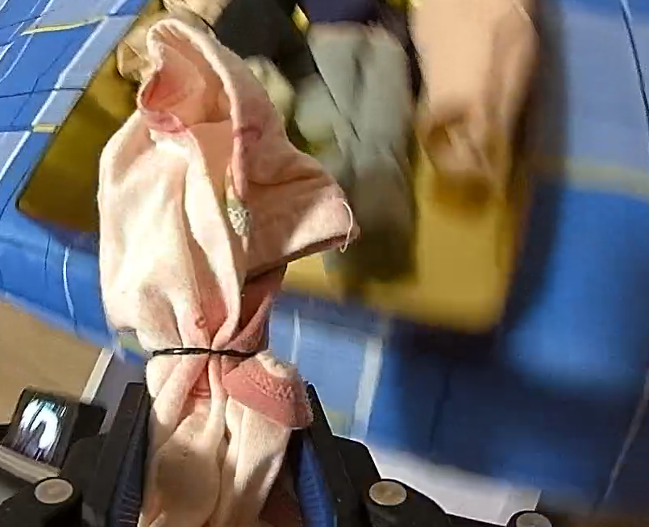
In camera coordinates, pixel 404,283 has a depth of 24.4 cm.
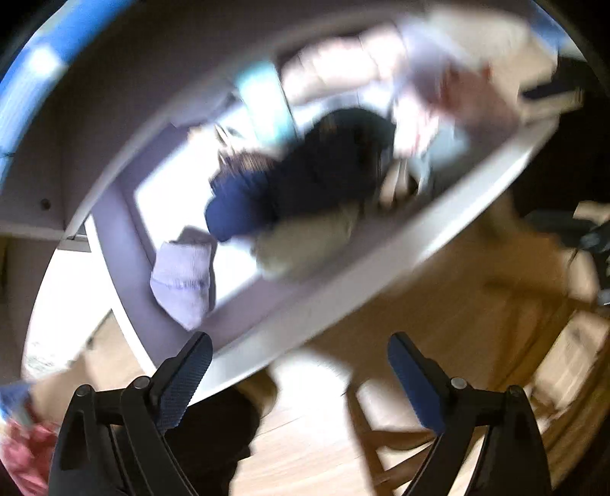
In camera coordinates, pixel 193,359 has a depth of 8.5 cm.
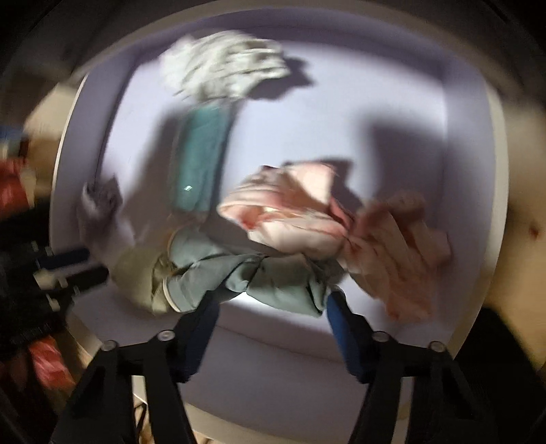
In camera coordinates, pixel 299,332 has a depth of 17.1 cm.
